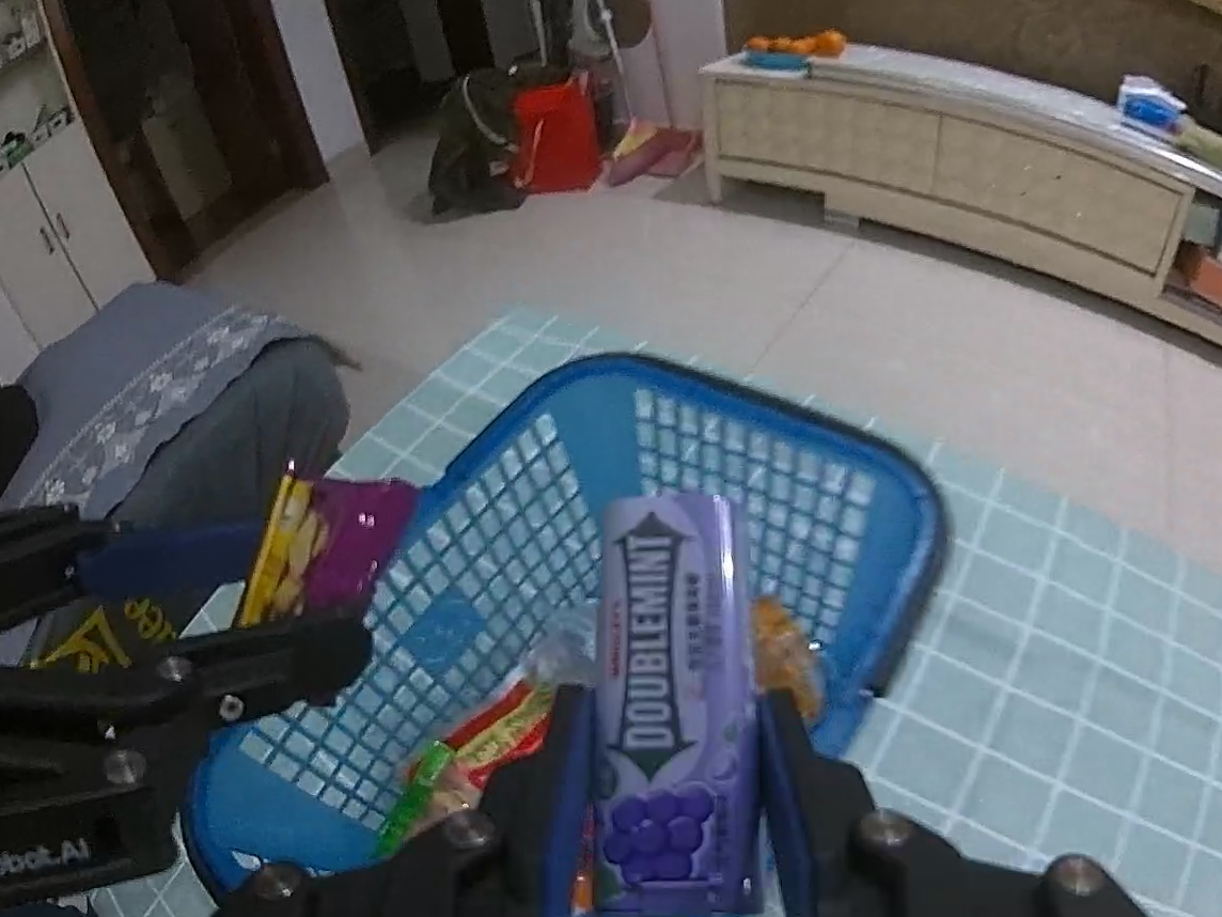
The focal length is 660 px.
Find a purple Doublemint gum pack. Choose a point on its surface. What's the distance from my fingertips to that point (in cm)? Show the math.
Where the fingertips would meet: pixel (679, 717), depth ≈ 12.9 cm
Purple Doublemint gum pack: pixel (672, 710), depth ≈ 11.5 cm
Forward = object depth − fingertip depth = 11.5 − 12.9 = -1.4 cm
Right of the fingertips ≈ -0.1 cm
Down from the fingertips ≈ -0.6 cm
Total distance = √(forward² + right² + down²) = √((-1.4)² + (-0.1)² + (-0.6)²) = 1.5 cm
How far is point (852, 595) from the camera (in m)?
0.271
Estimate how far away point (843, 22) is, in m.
1.276
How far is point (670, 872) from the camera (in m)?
0.102
